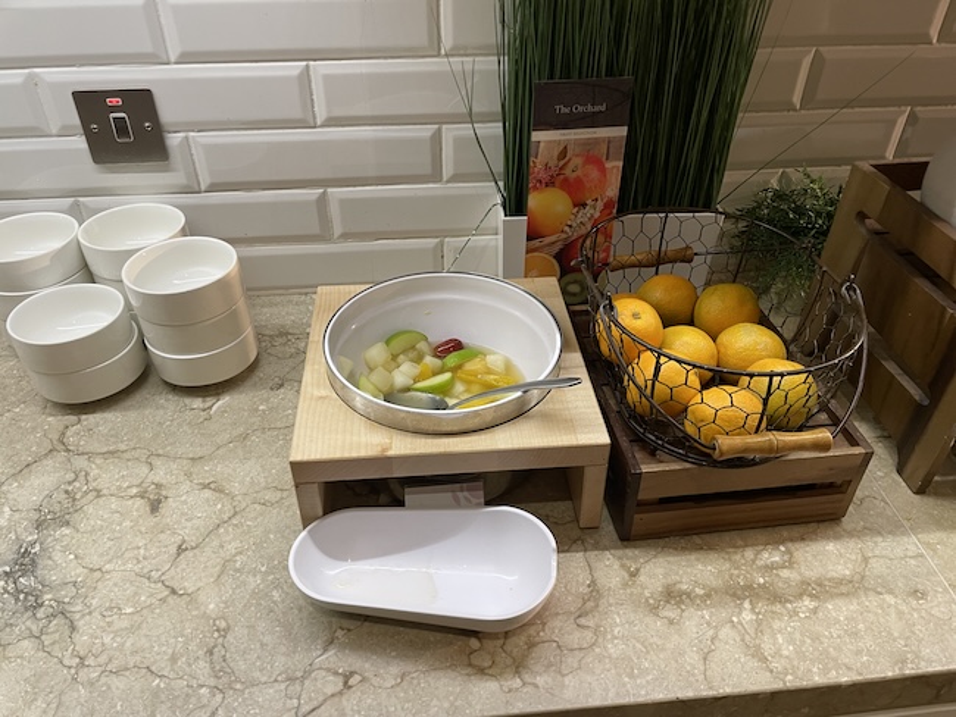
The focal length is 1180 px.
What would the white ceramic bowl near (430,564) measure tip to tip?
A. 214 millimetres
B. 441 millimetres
A
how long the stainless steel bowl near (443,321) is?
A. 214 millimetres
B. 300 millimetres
A
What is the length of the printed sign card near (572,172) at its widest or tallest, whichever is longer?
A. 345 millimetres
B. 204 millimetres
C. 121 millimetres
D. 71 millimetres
B
